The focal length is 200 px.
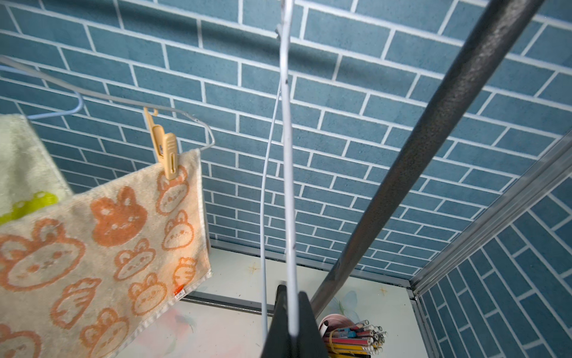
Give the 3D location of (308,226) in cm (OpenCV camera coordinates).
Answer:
(5.3, 10.1, 53.4)

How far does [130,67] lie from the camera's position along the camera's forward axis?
0.360 meters

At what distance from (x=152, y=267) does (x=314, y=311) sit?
224 mm

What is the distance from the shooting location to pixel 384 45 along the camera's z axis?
300mm

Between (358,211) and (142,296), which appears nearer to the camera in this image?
(142,296)

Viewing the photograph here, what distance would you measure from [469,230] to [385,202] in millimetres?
522

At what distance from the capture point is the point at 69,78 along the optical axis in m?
0.380

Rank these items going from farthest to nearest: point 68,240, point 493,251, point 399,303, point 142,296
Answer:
point 399,303, point 493,251, point 142,296, point 68,240

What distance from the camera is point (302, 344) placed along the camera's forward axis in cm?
6.5

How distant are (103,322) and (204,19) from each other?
0.408 metres

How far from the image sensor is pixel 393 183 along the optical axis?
0.124m

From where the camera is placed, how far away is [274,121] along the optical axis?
388mm

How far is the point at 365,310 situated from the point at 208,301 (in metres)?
0.410

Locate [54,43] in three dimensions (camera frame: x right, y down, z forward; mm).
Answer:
(-406, -229, 347)

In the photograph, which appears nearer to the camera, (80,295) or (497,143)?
(80,295)

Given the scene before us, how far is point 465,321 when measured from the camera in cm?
47.7

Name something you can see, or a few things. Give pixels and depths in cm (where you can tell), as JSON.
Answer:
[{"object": "orange towel", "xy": [102, 242], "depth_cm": 20.3}, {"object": "bare hanger", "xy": [286, 155]}]

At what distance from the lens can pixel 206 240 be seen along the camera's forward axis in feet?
1.072
